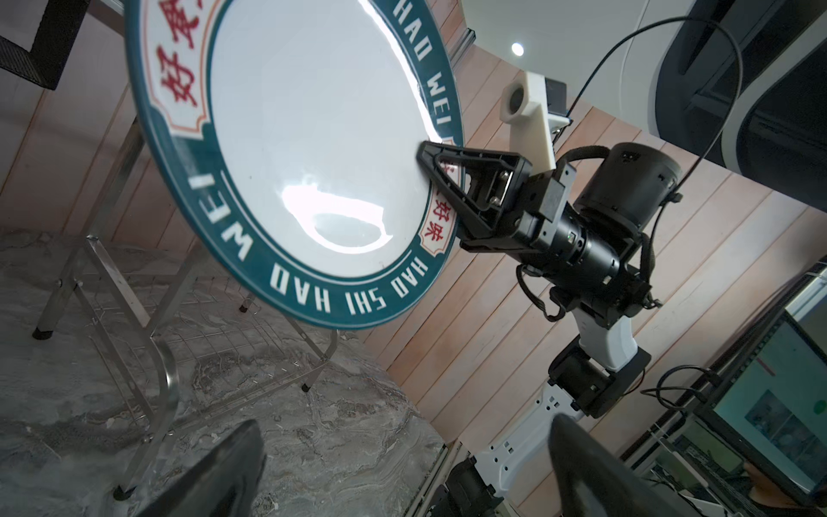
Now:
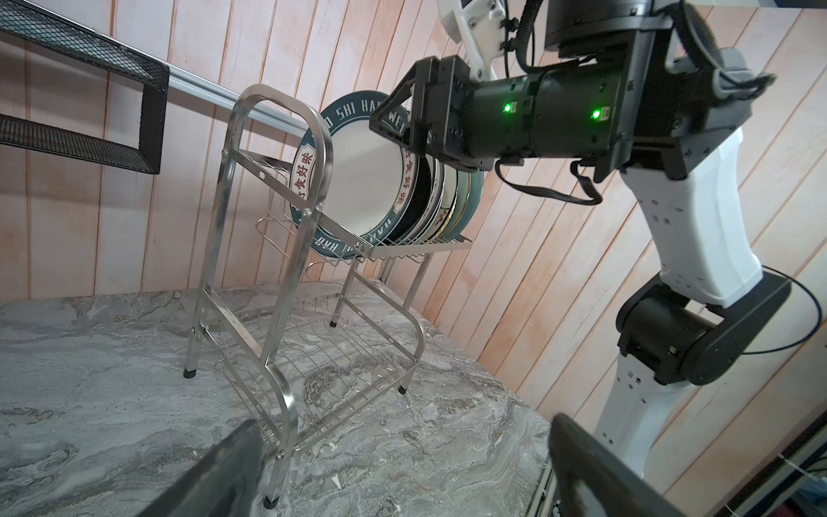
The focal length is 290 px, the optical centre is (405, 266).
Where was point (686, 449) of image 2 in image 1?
[542, 466]
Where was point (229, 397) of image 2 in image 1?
[93, 368]
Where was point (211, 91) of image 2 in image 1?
hidden
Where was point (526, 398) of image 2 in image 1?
[425, 410]
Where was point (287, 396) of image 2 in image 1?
[171, 376]
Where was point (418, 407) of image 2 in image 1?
[318, 407]
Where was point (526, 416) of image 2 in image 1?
[421, 427]
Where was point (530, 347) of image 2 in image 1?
[437, 364]
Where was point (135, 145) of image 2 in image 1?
[26, 46]
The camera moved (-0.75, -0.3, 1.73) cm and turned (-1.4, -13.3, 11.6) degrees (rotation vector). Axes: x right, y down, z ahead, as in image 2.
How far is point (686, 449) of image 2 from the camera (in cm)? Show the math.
Same point in image 1: (542, 466)
Lens distortion: small, but non-square pixels can throw off triangulation
Depth ≈ 64.1 cm
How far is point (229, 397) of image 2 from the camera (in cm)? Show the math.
Same point in image 1: (93, 368)
Lens distortion: small, but non-square pixels can throw off triangulation
Depth ≈ 44.8 cm
